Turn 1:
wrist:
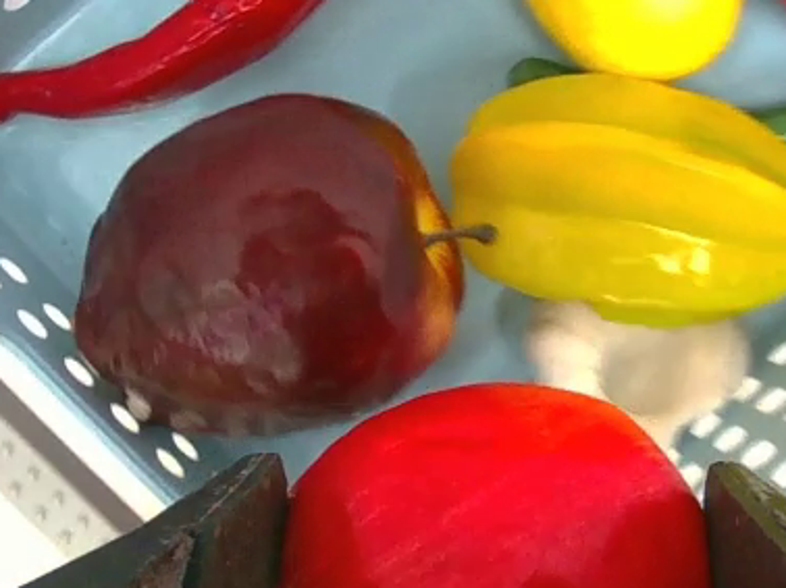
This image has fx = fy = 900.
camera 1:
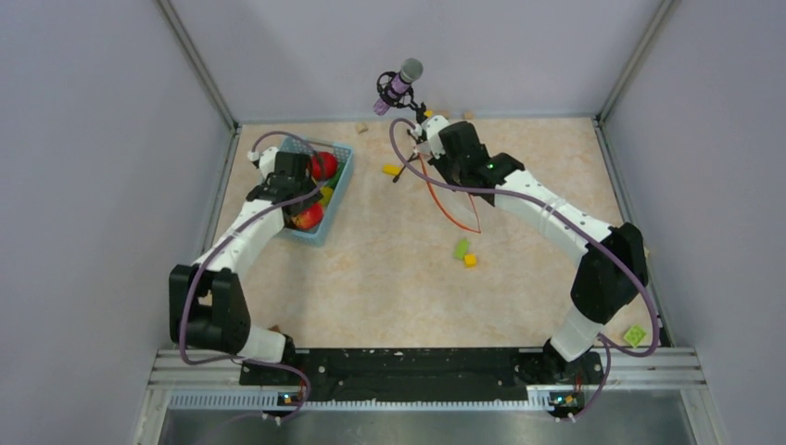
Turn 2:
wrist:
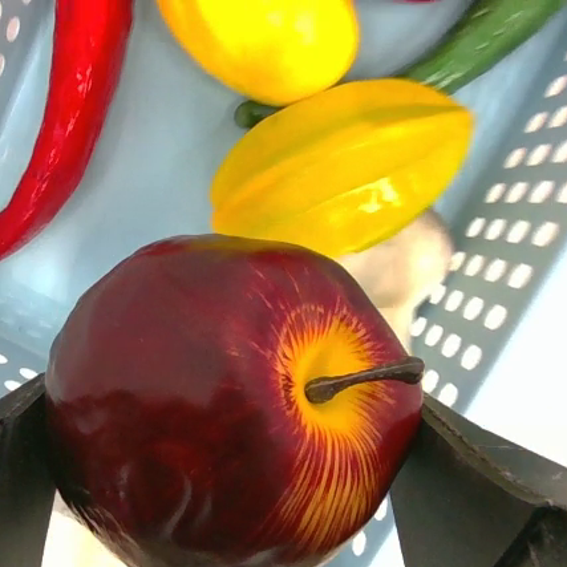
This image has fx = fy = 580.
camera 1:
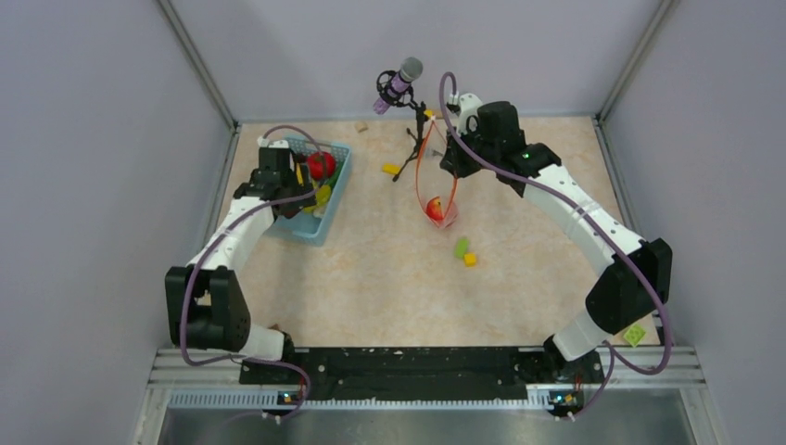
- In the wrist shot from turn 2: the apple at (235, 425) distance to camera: 0.089 m
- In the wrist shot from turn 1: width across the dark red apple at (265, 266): 0.082 m
